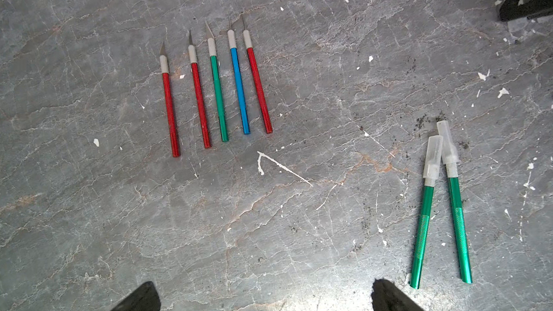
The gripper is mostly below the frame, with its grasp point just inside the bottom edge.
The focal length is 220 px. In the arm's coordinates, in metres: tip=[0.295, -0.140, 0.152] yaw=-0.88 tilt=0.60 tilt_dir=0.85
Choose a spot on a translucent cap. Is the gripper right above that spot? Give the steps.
Translucent cap: pixel (449, 151)
Where the gripper would land: (280, 241)
Error right in the image ≈ 0.167 m
Error up in the image ≈ 0.083 m
Image right, in the arm's axes = (cos(yaw), sin(yaw)) = (cos(-0.88), sin(-0.88)) = (0.637, -0.771)
Image up, in the arm's axes = (-sin(yaw), cos(yaw)) = (0.771, 0.637)
Move = error right × image right + error up × image up = 0.167 × (0.637, -0.771) + 0.083 × (0.771, 0.637) = (0.170, -0.076) m
Goal = tip + move = (0.295, -0.140) + (0.170, -0.076) = (0.465, -0.216) m
Length of the move = √(0.170² + (-0.076)²) = 0.186 m
Lined up (within 0.02 m)? 0.186 ≥ 0.02, so no
